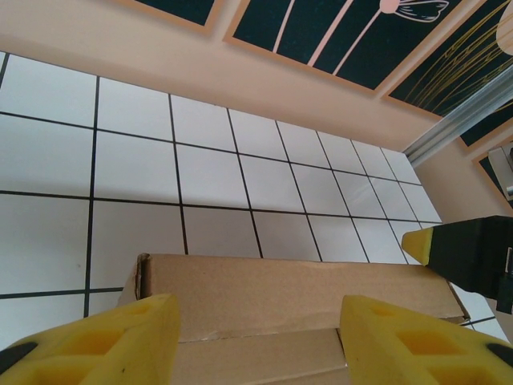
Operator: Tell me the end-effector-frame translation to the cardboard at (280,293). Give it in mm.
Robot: Shift 15 mm right, 75 mm down and 85 mm forward.
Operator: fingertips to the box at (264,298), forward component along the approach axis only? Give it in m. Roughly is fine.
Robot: Roughly 0.08 m.
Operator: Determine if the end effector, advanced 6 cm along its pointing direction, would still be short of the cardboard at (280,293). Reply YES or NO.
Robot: YES
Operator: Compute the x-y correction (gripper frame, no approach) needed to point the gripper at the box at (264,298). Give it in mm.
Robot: In the tool frame, pointing the fingers straight at the box at (264,298) calls for a shift of 4 mm right and 73 mm down.
